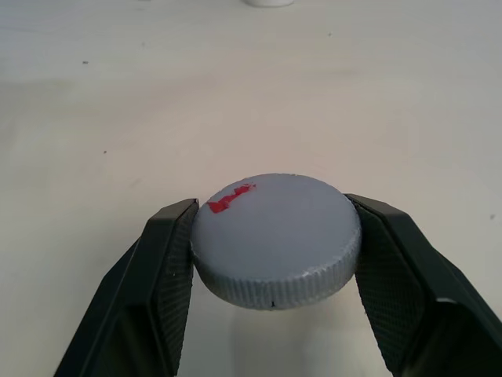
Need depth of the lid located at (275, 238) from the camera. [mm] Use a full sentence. The camera sees the lid located at (275, 238) at a depth of 77 millimeters.
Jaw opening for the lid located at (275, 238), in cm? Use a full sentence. The true width of the lid located at (275, 238) is 4.4 centimeters.
